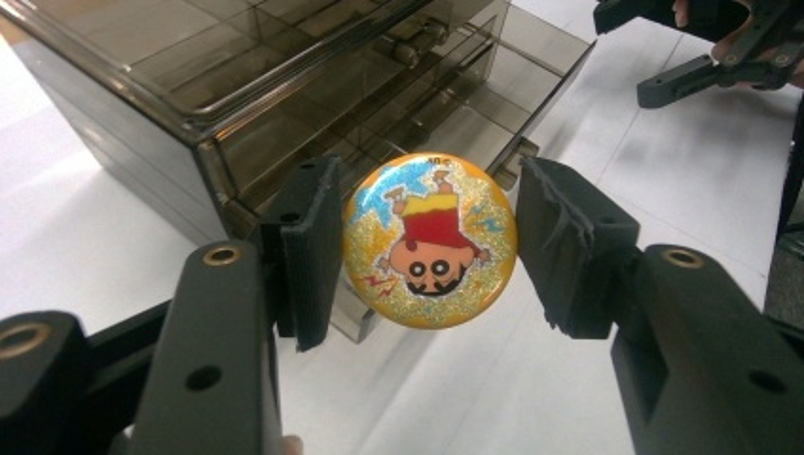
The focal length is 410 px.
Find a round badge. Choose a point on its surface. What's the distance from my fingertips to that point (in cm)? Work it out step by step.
Where the fingertips would meet: at (420, 209), depth: about 10.8 cm
Round badge: at (431, 224), depth: about 9.5 cm
Forward = object depth - fingertip depth = 9.5 - 10.8 = -1.3 cm
Right of the fingertips: about 0.2 cm
Down from the fingertips: about 0.4 cm
Straight-line distance = sqrt(forward^2 + right^2 + down^2) = sqrt((-1.3)^2 + 0.2^2 + 0.4^2) = 1.4 cm
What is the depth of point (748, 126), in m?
0.321
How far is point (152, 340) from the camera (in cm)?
7.3
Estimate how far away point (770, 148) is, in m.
0.307
